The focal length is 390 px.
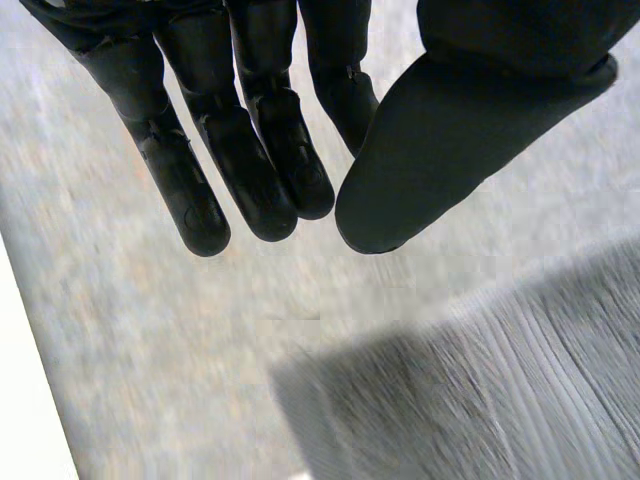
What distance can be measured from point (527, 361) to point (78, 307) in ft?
2.622

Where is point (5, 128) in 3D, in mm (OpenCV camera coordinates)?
(-499, -182, 615)

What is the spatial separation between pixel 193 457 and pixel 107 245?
1.231 feet

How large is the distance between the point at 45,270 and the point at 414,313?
0.619 m

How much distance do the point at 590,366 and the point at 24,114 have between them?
1.071 metres

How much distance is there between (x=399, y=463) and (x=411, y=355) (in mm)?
176

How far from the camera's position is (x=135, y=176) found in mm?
643

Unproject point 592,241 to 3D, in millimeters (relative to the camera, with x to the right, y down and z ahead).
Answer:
(539, -4, 773)

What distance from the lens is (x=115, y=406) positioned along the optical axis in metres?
0.626

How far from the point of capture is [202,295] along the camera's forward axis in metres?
0.653

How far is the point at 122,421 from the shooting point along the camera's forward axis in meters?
0.626

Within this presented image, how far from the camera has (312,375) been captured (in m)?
0.676

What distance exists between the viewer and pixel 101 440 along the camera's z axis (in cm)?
62.1

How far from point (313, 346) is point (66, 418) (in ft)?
1.333

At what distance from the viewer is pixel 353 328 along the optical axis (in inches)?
27.19

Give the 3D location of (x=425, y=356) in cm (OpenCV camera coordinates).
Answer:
(18.9, 20.5, 71.0)

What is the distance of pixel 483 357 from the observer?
2.388ft

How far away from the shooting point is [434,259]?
719 millimetres
